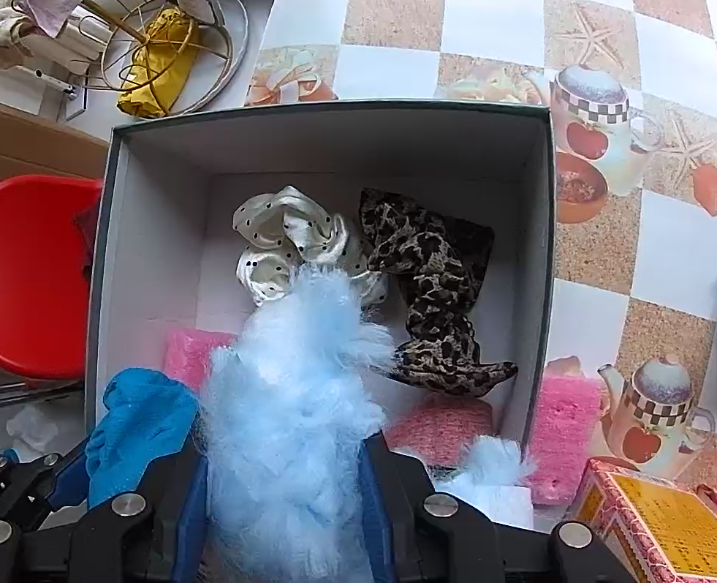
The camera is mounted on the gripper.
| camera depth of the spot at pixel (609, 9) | 9 inches. |
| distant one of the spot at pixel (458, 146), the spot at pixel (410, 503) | The spot at pixel (458, 146). |
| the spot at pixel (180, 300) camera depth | 11 inches. |
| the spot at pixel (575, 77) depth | 9 inches. |
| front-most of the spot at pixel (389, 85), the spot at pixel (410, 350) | The spot at pixel (410, 350). |
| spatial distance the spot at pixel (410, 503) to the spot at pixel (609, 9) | 12 inches. |
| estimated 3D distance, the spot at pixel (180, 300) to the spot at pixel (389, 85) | 7 inches. |
